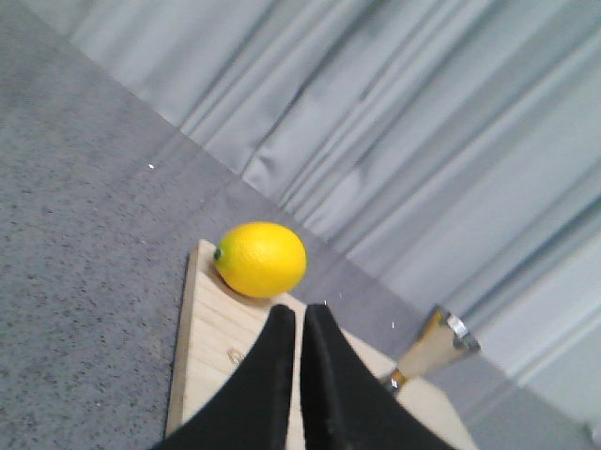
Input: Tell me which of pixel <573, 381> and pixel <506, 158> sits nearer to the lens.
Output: pixel <506, 158>
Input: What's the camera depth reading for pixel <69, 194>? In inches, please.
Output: 14.5
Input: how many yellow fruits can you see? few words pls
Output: Just one
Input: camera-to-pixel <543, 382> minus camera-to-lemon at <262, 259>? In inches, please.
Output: 27.9
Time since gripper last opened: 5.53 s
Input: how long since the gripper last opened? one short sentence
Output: The gripper last opened 5.53 s ago.
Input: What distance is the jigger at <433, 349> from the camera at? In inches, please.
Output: 13.7
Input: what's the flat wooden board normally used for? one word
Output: Chopping
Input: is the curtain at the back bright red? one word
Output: No
